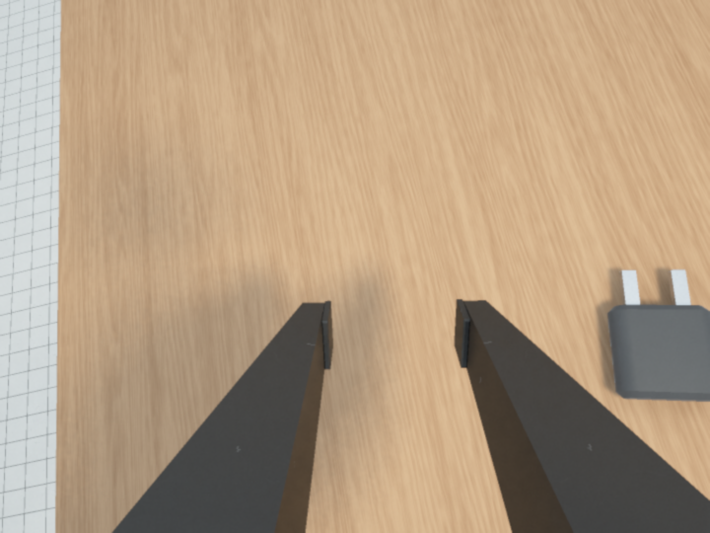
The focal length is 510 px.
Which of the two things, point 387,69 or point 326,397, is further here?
point 387,69

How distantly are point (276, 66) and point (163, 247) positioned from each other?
5.43 inches

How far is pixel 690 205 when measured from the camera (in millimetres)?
261

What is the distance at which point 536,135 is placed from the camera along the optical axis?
287 mm

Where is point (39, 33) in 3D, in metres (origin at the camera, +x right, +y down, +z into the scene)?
(-1.021, -0.756, 1.645)

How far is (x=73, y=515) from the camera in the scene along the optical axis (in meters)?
0.264

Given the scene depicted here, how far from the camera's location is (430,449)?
0.246 m

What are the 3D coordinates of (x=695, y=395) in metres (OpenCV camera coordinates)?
(0.149, 0.056, 0.222)

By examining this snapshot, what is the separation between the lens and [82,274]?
0.308m

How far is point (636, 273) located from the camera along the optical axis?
255mm

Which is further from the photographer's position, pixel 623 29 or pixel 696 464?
pixel 623 29

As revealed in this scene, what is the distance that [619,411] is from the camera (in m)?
0.238

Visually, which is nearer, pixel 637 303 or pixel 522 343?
pixel 522 343

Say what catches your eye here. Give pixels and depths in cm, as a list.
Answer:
- charger (660,344): 23.0 cm

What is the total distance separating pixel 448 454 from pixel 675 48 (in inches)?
10.20

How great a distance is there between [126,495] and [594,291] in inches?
10.30

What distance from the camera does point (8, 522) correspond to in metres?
1.171

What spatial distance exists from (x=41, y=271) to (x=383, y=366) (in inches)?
55.01
